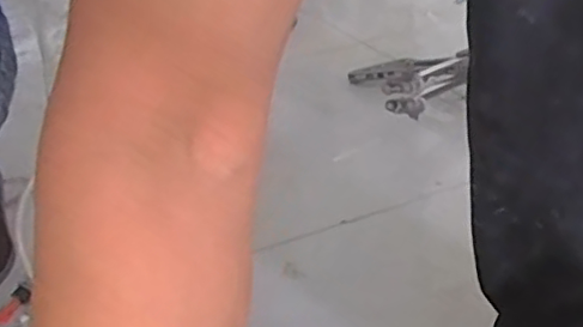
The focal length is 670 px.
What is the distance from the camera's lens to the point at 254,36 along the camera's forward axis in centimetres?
21.4

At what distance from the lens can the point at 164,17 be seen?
19.9 centimetres

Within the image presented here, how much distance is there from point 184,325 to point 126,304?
0.078 ft

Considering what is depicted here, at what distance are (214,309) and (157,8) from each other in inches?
4.27

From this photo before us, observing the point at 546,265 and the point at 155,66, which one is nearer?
the point at 155,66

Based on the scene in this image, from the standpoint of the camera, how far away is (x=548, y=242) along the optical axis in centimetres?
47.0

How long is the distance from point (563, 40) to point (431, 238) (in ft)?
1.764

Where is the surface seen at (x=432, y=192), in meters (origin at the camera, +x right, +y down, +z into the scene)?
(0.216, 0.044, 1.003)

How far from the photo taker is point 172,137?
0.230 metres

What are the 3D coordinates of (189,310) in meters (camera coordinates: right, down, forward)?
(-0.035, 0.052, 0.235)

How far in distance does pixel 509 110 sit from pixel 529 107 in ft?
0.043

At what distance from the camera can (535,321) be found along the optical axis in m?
0.546

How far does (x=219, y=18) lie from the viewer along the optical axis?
0.202 meters

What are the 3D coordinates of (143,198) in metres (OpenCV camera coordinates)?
(-0.048, 0.012, 0.222)

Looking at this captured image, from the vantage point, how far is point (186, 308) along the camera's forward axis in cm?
23.4

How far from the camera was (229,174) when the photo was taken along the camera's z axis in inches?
9.81

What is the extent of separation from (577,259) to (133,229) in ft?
1.179

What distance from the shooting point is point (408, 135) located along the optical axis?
1.195 metres

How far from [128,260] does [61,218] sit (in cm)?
2.6
